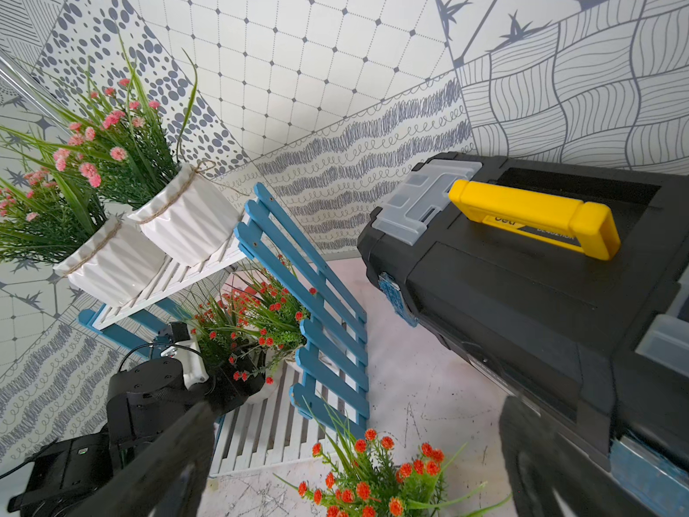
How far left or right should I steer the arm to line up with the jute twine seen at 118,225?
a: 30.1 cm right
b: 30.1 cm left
b
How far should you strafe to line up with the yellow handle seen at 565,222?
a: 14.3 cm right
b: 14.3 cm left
a
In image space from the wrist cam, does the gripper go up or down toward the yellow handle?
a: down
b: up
b
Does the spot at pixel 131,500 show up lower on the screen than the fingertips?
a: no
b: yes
b
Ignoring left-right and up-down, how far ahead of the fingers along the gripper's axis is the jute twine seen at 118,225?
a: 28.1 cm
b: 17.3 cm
a
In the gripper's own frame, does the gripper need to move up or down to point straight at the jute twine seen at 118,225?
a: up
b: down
b
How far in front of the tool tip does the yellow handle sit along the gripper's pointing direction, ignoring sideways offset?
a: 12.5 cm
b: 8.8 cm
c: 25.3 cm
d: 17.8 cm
a
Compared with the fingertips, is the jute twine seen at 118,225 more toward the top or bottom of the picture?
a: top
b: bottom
a
